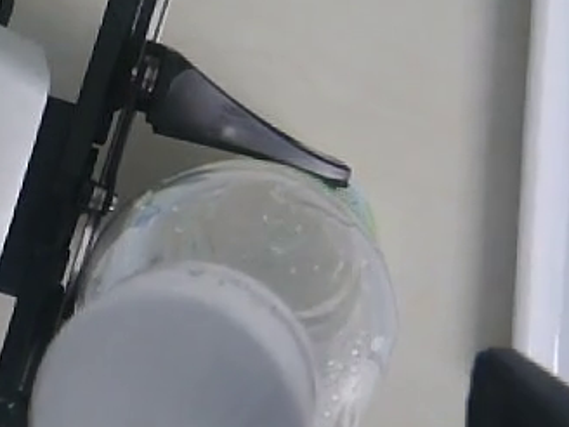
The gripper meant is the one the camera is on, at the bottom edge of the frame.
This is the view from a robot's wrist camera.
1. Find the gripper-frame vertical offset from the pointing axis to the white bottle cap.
up by 7 millimetres
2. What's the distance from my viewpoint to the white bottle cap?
approx. 114 millimetres
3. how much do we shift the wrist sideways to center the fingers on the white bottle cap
left by 6 millimetres
